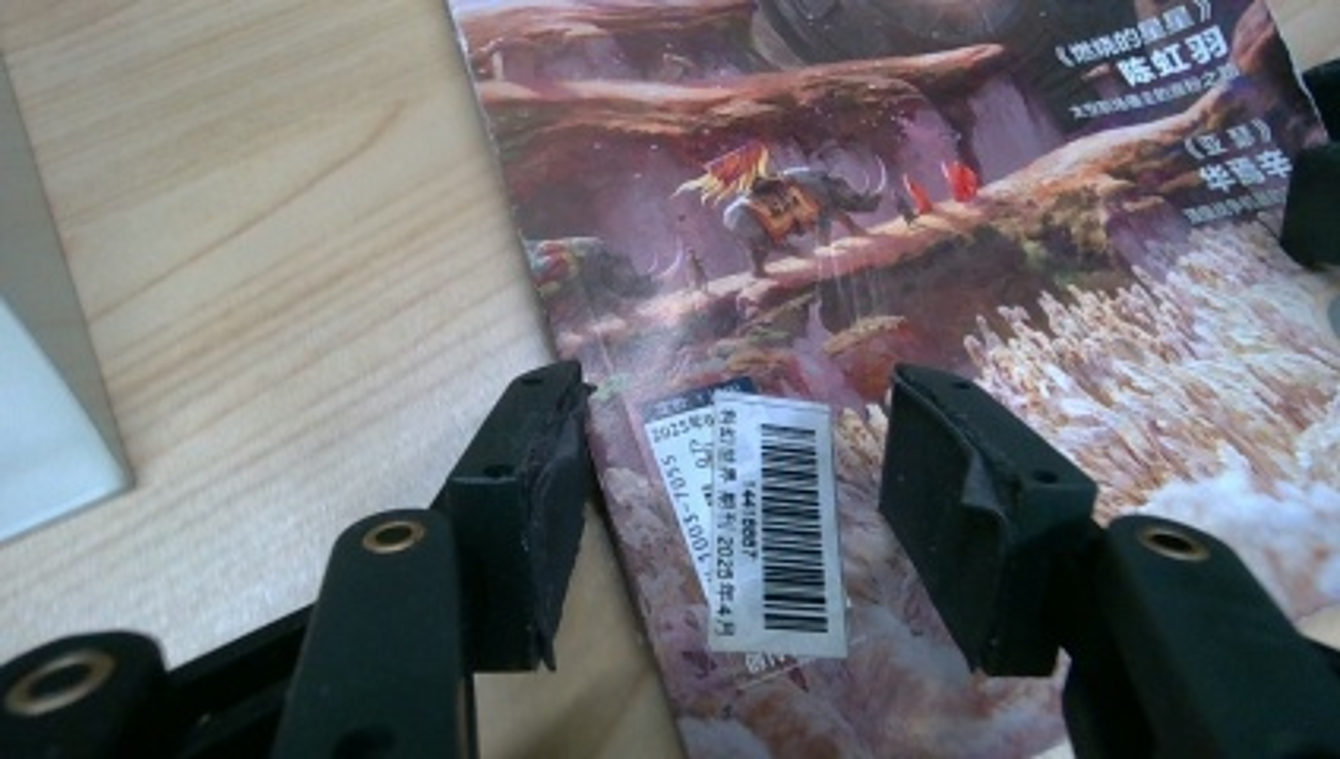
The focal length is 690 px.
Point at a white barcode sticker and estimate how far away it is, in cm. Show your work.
Pixel: (760, 523)
Edge pixels: (777, 400), (777, 653)
Apparent size = 653 − 400 = 253 px
Actual size ≈ 3.7 cm
Depth = focal length × actual size ÷ apparent size = 690 × 3.7 ÷ 253 = 10.1 cm
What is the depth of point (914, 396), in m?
0.086
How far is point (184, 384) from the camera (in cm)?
10.8
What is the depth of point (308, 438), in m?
0.107
